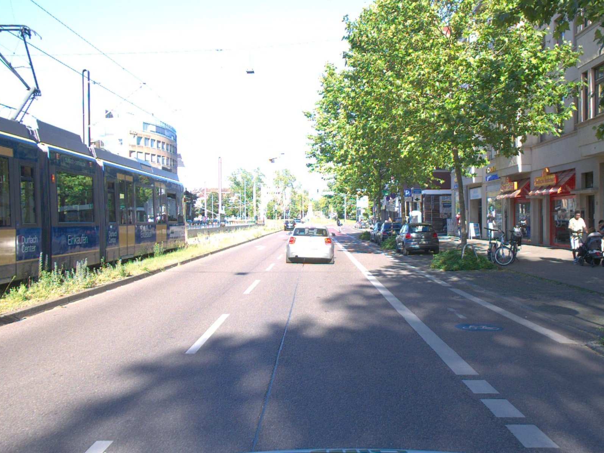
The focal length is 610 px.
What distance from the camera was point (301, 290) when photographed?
47.5 ft

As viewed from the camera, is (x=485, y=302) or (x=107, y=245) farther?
(x=107, y=245)

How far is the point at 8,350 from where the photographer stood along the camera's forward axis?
24.6ft

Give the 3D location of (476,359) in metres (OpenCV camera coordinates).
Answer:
(2.07, 1.50, 7.18)

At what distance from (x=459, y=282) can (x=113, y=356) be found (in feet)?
38.8

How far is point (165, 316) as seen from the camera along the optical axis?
1020 cm

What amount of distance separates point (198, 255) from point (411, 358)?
18.1 meters

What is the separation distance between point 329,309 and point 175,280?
6.43m

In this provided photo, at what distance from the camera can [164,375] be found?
20.8ft

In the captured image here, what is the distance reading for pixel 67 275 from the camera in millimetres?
14051

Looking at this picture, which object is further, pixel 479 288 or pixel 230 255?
pixel 230 255

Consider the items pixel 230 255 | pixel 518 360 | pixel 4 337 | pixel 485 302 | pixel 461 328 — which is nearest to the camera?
pixel 518 360

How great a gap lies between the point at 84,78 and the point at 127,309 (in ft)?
57.5

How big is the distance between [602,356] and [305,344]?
3.67 metres

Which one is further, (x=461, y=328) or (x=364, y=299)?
(x=364, y=299)

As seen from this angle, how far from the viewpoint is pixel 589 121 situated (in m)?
22.8

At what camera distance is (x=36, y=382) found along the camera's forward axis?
6041 mm

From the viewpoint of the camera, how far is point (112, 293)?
1354 centimetres

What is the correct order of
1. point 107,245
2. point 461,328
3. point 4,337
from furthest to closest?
point 107,245
point 461,328
point 4,337

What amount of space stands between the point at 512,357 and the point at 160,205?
1779 centimetres

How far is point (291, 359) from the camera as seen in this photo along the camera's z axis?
716cm

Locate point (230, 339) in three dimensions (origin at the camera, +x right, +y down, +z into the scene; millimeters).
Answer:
(-965, 1455, 8308)

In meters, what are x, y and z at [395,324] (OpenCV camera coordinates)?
(1.50, 1.49, 9.69)
